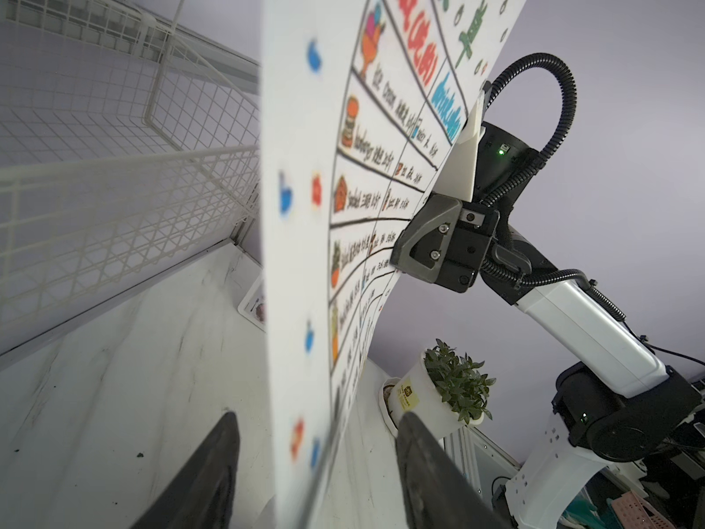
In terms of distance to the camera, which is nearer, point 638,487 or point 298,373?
point 298,373

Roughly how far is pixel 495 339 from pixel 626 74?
21.46 inches

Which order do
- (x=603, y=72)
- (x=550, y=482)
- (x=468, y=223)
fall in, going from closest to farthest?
(x=468, y=223)
(x=550, y=482)
(x=603, y=72)

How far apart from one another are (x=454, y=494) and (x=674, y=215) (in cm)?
81.5

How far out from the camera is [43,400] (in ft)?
1.05

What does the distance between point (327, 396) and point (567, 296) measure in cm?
35.8

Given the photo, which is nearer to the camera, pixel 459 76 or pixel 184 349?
pixel 459 76

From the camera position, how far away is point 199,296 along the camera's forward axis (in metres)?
0.57

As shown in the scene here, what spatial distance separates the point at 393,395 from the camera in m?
0.70

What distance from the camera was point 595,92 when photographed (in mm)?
577

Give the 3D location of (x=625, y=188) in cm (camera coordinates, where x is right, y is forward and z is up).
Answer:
(51.8, 61.9, 13.7)

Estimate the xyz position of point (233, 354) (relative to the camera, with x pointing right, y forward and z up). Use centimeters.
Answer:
(-21.9, 52.3, -15.4)

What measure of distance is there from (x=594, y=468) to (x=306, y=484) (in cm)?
51.8

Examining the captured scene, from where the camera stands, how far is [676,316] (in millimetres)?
680

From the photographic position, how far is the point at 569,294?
1.142ft

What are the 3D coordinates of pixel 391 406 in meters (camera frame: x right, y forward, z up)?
(0.084, 0.695, -0.303)

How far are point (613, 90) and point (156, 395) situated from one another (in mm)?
893

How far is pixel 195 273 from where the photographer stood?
1.979 feet

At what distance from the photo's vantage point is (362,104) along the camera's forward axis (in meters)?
0.06

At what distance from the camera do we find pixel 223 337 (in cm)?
53.5

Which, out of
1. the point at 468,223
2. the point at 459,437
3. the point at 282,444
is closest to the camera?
the point at 282,444

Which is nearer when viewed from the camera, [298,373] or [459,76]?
[298,373]

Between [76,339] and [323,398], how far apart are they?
0.49 meters
